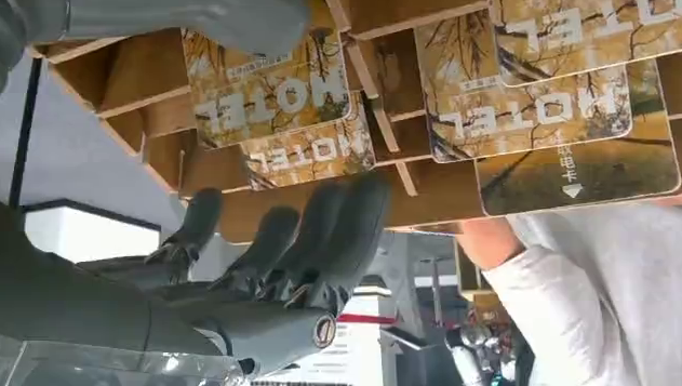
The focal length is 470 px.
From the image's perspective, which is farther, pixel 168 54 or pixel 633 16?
pixel 168 54

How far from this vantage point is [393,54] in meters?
0.157

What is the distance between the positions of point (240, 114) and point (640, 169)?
0.122 m

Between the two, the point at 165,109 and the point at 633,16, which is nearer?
the point at 633,16

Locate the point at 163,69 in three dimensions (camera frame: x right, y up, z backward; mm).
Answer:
(-63, 44, -161)

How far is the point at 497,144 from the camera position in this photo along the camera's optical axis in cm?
14.5

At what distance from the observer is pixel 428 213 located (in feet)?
0.613

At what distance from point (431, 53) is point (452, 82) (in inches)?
0.44

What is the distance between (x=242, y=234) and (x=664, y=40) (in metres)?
0.166

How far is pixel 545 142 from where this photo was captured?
0.142m

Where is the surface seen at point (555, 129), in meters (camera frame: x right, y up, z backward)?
(0.061, 0.018, -0.141)

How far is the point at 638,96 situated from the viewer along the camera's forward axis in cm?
14.5

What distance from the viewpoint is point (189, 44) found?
149mm

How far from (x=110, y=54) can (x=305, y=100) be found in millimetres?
88

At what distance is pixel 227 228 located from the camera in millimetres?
218

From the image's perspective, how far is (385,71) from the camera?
15.6cm

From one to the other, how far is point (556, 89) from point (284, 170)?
9.6cm

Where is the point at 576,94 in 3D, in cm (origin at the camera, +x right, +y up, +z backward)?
(6.6, 2.8, -13.8)

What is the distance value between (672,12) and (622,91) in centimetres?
2.6

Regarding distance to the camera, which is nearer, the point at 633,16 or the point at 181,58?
the point at 633,16

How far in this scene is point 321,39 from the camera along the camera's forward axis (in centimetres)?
13.6
